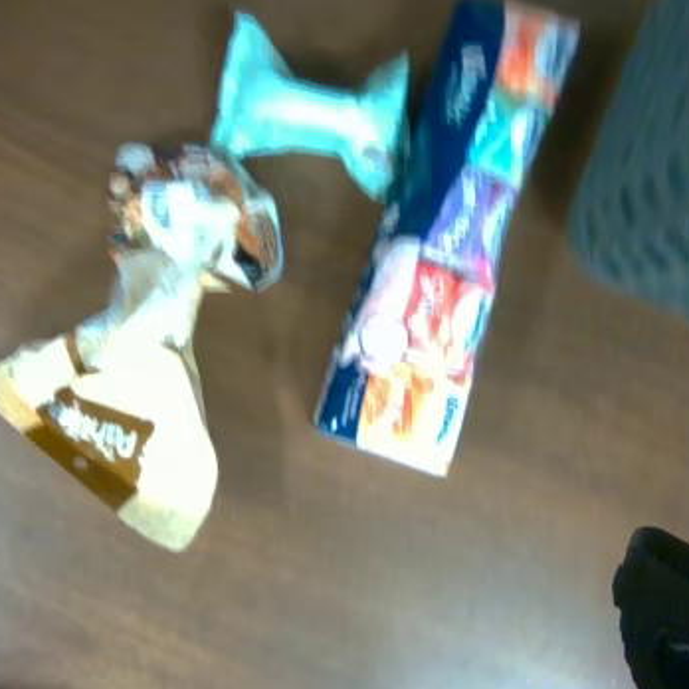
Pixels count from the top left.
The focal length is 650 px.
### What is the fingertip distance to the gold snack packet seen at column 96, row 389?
10.9 inches

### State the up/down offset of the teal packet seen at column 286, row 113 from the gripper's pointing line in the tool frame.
Up by 1.1 inches

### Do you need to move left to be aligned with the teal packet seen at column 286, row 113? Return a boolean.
True

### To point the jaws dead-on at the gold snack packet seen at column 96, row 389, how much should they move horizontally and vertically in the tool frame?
Left by 4.5 inches, down by 4.1 inches

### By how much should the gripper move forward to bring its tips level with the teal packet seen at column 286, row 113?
12.3 inches

